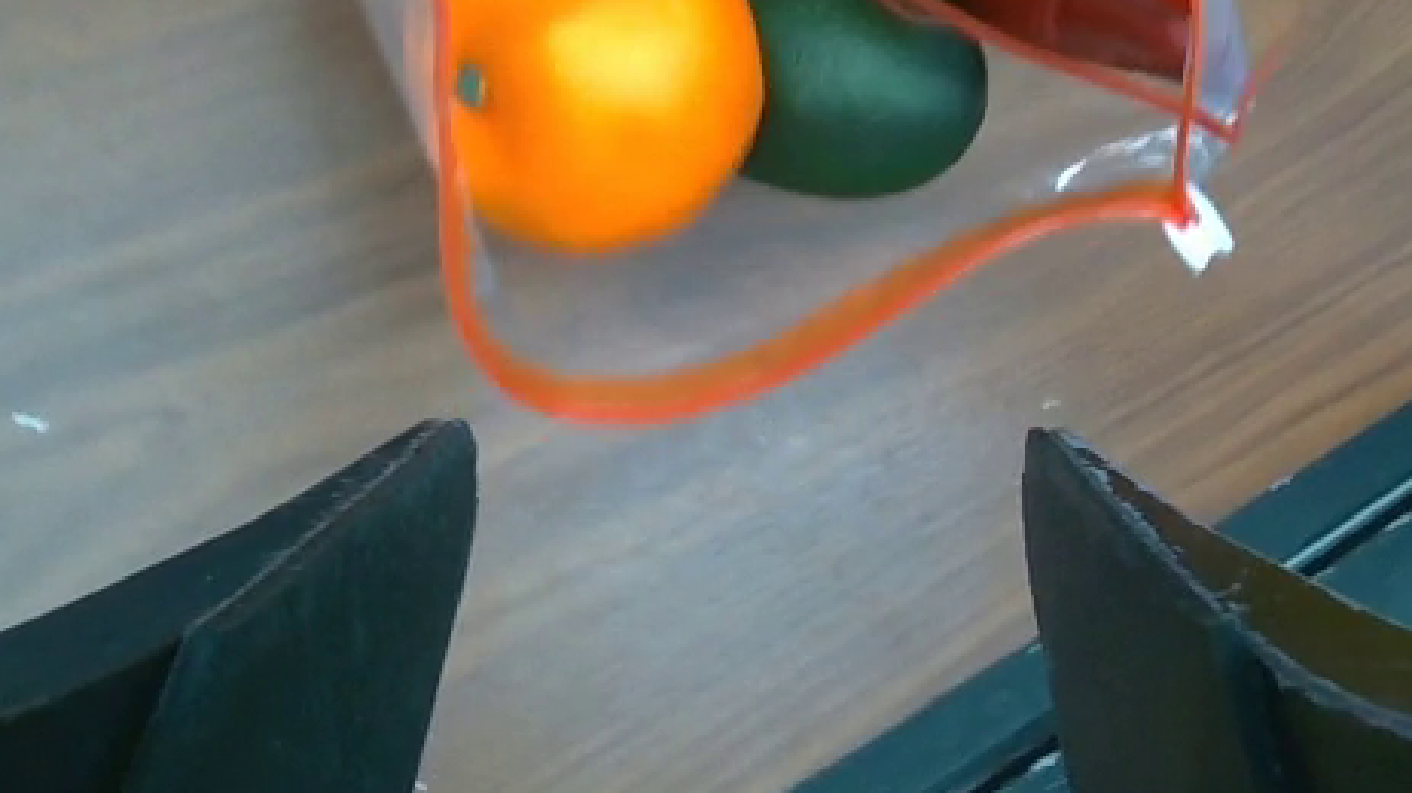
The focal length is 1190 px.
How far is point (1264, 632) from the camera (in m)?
0.084
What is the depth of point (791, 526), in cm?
38.4
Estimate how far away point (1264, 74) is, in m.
0.474
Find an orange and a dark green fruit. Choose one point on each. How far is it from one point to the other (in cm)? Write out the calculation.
Orange: at (605, 41), depth ~ 21.6 cm
Dark green fruit: at (876, 96), depth ~ 24.7 cm
Offset in the image plane ~ 5.1 cm
Depth offset = 24.7 - 21.6 = 3.1 cm
Straight-line distance = sqrt(offset in the image plane**2 + depth offset**2) = sqrt(5.1**2 + 3.1**2) = 6.0 cm
